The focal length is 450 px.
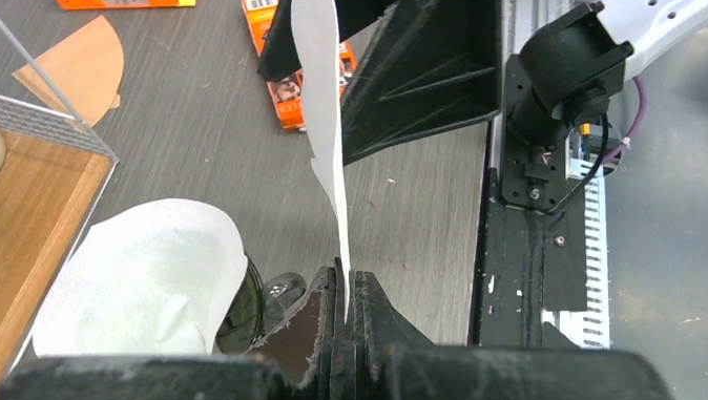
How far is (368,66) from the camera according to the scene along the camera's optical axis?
17.9cm

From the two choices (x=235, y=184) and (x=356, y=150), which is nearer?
(x=356, y=150)

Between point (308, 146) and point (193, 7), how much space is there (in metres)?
0.236

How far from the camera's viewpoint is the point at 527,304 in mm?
436

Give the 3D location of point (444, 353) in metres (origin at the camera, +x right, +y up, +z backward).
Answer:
(0.007, -0.012, -0.034)

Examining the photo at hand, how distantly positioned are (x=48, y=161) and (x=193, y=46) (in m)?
0.200

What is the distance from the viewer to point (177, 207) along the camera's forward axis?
0.821ft

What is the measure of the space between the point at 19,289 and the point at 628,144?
0.642 metres

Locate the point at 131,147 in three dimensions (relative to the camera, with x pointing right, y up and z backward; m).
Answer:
(-0.232, 0.054, -0.475)

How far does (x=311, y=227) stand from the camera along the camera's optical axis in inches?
17.90

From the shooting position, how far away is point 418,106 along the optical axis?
19.7 cm

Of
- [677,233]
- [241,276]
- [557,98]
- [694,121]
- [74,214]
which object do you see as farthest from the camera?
[694,121]

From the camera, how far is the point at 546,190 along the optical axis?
0.479 m

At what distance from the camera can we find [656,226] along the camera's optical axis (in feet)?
1.577

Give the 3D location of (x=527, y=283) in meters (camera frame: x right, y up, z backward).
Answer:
(0.172, -0.083, -0.444)

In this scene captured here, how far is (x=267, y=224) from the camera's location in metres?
0.452

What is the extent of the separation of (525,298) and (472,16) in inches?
13.15

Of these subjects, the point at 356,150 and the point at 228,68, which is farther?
the point at 228,68

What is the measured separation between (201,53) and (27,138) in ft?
0.656

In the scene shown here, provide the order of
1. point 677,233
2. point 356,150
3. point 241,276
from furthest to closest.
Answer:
point 677,233
point 241,276
point 356,150

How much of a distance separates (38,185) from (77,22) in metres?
0.216

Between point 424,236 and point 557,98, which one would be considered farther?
point 424,236

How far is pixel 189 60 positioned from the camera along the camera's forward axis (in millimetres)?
525
